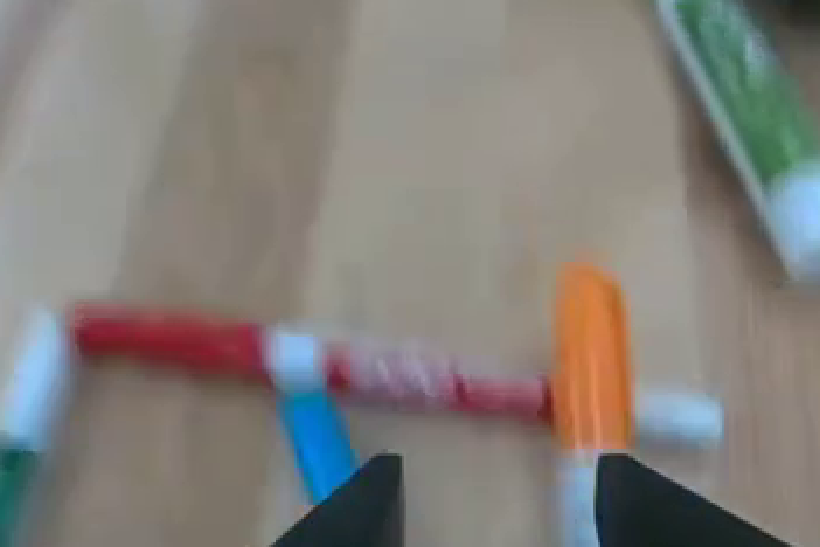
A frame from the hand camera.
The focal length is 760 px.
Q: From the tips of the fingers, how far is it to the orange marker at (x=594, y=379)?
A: about 0.040 m
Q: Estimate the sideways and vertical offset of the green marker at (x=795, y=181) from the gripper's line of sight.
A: right 0.067 m and up 0.033 m
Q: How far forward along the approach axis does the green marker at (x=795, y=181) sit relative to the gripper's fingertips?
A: about 0.068 m
